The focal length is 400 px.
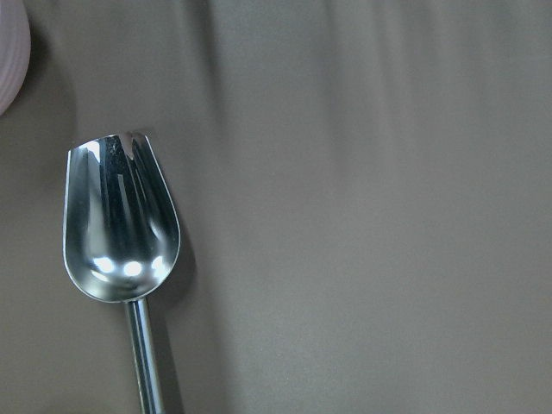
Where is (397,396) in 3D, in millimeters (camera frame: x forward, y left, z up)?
(368, -111, -176)

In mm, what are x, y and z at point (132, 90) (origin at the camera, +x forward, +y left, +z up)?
(361, 131, 104)

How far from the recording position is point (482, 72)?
0.36m

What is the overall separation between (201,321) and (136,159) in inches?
6.16

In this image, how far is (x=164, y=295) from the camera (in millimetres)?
367

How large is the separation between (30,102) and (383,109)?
32.1 centimetres

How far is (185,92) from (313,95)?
4.58 inches

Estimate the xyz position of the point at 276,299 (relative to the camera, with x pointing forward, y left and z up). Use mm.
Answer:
(366, 1, -86)

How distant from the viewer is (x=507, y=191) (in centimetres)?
36.2

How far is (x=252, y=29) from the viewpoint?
359mm

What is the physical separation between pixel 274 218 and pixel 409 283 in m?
0.14

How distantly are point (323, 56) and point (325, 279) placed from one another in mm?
202

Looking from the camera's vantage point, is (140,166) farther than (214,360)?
No

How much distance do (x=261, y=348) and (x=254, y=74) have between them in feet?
0.82

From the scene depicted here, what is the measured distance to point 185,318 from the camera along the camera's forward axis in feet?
1.21

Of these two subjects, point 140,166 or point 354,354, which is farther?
point 354,354

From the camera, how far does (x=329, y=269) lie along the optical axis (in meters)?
0.36

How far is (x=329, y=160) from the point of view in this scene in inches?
14.25

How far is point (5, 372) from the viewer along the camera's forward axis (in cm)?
37.0

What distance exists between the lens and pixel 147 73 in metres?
0.36
